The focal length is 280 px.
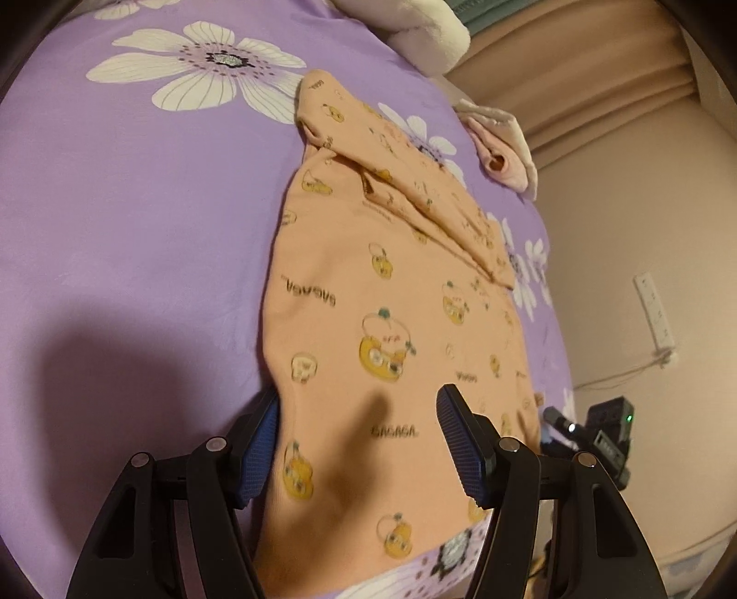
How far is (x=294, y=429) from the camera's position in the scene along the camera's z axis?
10.5 cm

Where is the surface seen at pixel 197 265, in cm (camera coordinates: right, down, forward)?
(-7.2, -2.2, 10.4)

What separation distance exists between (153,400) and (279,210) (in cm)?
11.6

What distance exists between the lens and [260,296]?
0.394 ft

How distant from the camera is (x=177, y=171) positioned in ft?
0.350

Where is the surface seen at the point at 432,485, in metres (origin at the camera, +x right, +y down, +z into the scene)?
(0.039, 0.101, 0.146)

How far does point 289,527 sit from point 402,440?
7.9 cm

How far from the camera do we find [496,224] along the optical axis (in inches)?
18.15

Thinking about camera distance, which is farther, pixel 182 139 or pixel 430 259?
pixel 430 259

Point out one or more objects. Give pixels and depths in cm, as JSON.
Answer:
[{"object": "purple bed sheet", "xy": [138, 221], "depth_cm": 8.8}]

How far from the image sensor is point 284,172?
0.526 feet

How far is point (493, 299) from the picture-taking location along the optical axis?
0.339 meters

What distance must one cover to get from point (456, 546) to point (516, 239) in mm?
701

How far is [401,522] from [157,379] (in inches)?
5.23

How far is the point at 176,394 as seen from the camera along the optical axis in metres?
0.081

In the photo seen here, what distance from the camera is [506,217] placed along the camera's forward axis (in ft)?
1.956

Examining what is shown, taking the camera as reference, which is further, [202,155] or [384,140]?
[384,140]

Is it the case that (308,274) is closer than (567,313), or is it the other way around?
(308,274)
